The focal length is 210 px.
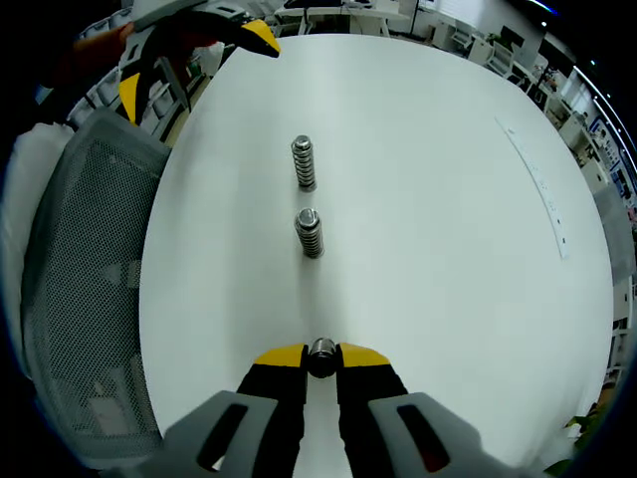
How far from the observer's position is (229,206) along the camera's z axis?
7.37 inches

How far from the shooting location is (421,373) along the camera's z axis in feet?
0.44

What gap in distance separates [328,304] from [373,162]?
14.6 centimetres

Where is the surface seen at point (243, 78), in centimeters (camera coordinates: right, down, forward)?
(-15.3, -32.5, 28.5)

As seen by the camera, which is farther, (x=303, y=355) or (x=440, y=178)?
(x=440, y=178)

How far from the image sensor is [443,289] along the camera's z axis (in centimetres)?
15.7

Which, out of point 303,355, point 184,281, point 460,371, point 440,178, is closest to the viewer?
point 303,355

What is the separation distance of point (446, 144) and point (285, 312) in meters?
0.27

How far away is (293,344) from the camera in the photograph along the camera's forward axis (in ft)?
0.48

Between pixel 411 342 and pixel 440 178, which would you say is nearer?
pixel 411 342

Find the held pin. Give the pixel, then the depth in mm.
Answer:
(320, 351), 103 mm

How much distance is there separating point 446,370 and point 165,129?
2.25 metres

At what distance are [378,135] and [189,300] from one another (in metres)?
0.26

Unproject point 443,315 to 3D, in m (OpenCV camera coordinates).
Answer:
(0.102, 0.058, 0.150)

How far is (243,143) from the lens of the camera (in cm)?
21.6

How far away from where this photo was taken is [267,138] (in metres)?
0.22

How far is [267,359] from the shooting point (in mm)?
84

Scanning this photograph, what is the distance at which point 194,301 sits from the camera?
0.16 m
